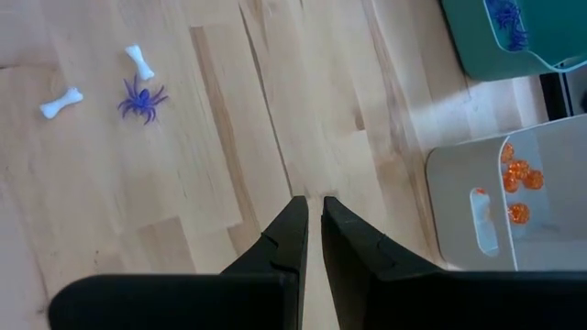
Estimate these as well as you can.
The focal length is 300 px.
**Work out how much farther the spot at [326, 298] lies from the camera than the purple spider at pixel [141, 98] does.**
about 1.8 inches

**Work out how much farther the spot at [428, 38] lies from the camera than the spot at [274, 61] does.**
about 2.4 inches

**Work out how much farther the spot at [488, 166] lies from the camera than the spot at [84, 124] does.**
about 1.3 inches

**What distance is the spot at [241, 193] from the camera at?**
about 9.2 inches

**So how far away from us is the spot at [119, 48] in this picture?**
about 8.1 inches

**Give the 3D distance separating the purple spider at pixel [141, 98] and the spot at [326, 298].**
about 8.5 inches

